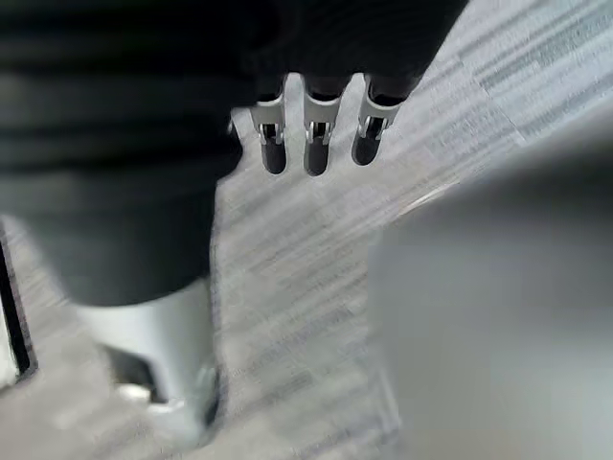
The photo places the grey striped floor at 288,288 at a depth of 0.612 m.
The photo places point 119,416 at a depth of 0.643 m.
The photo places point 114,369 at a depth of 0.077 m.
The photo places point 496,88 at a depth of 0.543 m.
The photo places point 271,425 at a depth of 0.571 m.
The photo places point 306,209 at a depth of 0.629 m.
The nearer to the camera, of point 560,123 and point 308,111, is point 308,111.
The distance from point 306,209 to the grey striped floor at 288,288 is 0.175 m.
